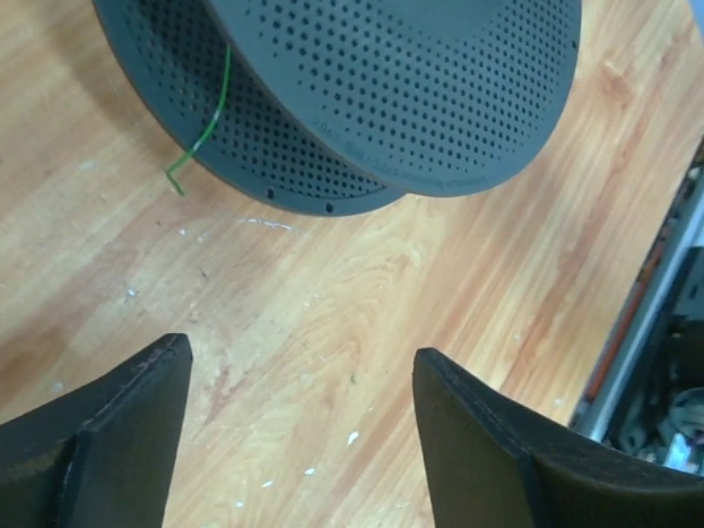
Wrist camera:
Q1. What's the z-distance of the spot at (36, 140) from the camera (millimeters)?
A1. 177

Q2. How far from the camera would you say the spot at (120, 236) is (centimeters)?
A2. 19.3

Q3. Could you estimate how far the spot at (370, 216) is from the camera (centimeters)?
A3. 26.9

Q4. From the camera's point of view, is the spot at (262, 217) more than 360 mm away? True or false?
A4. false

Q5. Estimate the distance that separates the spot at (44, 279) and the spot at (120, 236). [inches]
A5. 1.2

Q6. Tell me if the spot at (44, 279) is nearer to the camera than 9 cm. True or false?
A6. false

